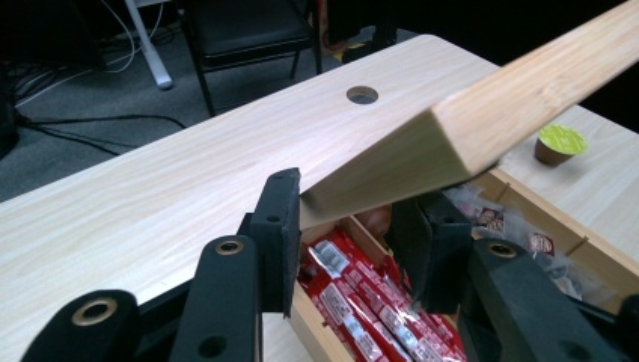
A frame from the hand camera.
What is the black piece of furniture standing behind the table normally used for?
Sitting on
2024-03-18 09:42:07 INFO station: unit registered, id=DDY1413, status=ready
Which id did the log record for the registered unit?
DDY1413
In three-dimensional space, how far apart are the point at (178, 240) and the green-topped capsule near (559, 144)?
0.450 metres
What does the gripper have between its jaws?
A light wooden board or lid
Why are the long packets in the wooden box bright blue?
They aren't blue; they're red.
